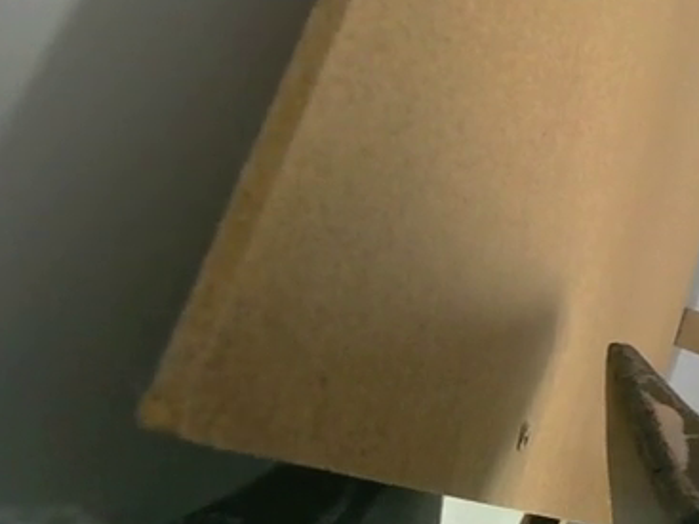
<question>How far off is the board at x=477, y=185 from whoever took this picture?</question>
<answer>3.9 in.</answer>
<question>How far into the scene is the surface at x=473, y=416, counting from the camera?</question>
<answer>That's 4.6 in.</answer>
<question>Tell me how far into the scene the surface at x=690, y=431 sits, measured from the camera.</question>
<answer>3.8 in, roughly.</answer>
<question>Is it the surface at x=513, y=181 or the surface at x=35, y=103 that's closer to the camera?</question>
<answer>Pretty sure it's the surface at x=35, y=103.</answer>
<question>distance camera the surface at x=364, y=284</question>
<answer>Depth: 3.1 in.</answer>
